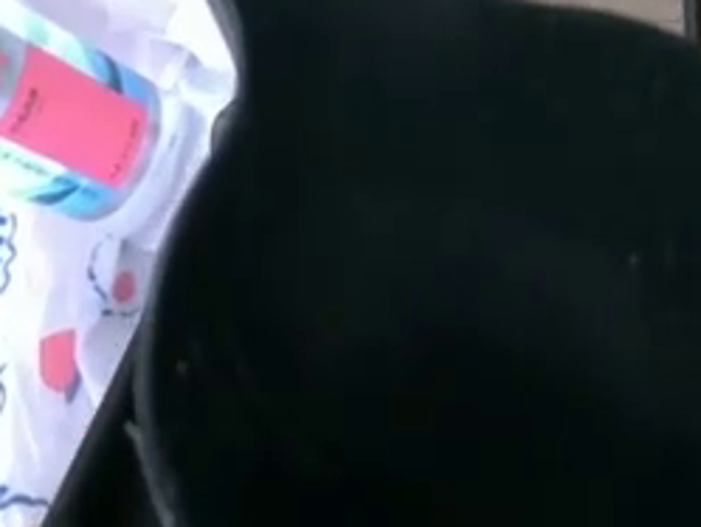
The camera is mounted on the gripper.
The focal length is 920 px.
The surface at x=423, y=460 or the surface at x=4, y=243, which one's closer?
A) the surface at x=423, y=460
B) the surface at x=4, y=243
A)
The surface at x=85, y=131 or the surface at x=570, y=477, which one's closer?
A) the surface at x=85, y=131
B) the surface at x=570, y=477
B)
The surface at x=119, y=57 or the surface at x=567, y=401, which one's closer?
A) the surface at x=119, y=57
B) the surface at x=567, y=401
B)
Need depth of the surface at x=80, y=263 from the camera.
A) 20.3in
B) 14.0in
B)
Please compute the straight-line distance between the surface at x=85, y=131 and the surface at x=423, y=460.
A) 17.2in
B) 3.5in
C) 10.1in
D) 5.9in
C)
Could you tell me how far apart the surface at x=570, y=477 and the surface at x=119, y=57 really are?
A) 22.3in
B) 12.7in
B)
